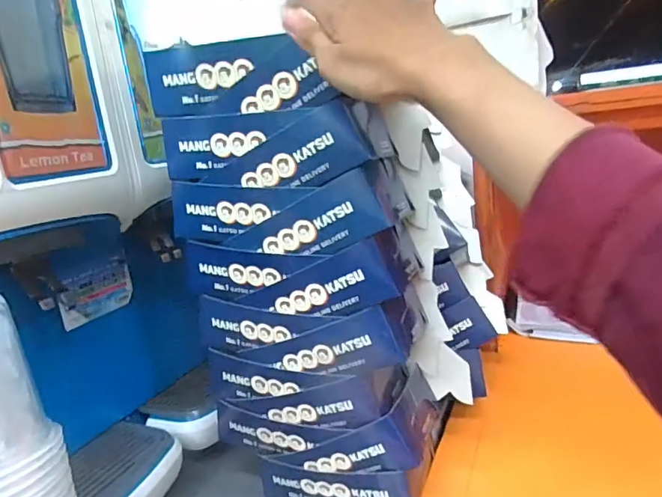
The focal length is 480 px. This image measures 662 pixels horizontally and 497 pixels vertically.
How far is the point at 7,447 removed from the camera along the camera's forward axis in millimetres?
291

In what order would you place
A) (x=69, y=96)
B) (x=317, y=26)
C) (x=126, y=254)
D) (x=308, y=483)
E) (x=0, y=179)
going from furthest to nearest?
(x=126, y=254) → (x=308, y=483) → (x=69, y=96) → (x=0, y=179) → (x=317, y=26)

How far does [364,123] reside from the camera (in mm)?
480

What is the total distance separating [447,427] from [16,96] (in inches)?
22.98

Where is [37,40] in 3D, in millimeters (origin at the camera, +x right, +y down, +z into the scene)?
(-263, -187, 434)

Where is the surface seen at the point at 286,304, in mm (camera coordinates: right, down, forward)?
(-43, 54, 465)

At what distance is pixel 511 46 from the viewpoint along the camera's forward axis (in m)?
1.041

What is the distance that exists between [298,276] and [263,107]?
155 millimetres

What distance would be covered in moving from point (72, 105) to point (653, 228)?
46.7cm

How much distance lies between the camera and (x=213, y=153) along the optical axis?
0.449 metres

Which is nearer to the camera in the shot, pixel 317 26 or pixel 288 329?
pixel 317 26

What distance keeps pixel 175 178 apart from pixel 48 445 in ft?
0.834

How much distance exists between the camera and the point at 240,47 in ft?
1.349

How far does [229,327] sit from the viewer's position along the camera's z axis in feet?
1.630

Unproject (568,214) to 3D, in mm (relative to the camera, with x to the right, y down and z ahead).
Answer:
(101, -14, 205)

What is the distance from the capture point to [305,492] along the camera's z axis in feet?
1.694

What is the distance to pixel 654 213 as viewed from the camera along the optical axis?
0.178 metres

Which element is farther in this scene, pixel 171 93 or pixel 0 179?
pixel 171 93

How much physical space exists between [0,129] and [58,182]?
0.218 ft

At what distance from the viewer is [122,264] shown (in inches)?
24.00

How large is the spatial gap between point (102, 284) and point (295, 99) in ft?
1.138

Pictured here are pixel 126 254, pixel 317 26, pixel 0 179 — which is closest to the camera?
pixel 317 26

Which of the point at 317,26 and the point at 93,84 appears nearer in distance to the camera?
the point at 317,26
